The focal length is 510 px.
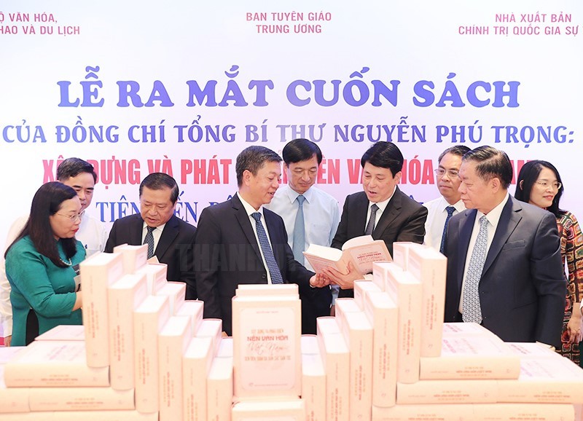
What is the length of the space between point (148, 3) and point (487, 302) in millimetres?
3166

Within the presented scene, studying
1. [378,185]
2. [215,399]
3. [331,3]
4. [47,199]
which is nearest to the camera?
[215,399]

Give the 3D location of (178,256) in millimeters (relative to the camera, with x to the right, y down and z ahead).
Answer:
(-658, 270, 2988)

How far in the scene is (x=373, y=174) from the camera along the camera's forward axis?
2.94m

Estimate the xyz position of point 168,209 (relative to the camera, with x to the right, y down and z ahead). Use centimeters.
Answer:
(-72, -1, 299)

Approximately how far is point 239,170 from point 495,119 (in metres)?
2.13

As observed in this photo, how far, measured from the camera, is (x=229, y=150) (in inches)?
152

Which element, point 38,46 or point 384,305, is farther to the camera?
point 38,46

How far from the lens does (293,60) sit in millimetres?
3834

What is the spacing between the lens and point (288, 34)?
382 cm

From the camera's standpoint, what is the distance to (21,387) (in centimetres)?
142

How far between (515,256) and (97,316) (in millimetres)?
1823

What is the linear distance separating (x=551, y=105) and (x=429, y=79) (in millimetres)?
937

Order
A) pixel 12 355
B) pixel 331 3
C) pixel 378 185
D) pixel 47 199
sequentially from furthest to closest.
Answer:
pixel 331 3, pixel 378 185, pixel 47 199, pixel 12 355

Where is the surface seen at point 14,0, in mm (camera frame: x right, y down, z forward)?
(-2068, -1568, 3814)

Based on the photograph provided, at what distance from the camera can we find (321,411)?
1.43 metres

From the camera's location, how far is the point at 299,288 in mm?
3049

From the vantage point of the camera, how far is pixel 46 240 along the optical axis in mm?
2291

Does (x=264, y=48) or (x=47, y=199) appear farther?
(x=264, y=48)

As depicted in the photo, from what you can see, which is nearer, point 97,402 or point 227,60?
point 97,402

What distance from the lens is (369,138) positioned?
3852 millimetres

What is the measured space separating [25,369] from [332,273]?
1.48 metres

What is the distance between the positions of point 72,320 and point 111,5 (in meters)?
2.52
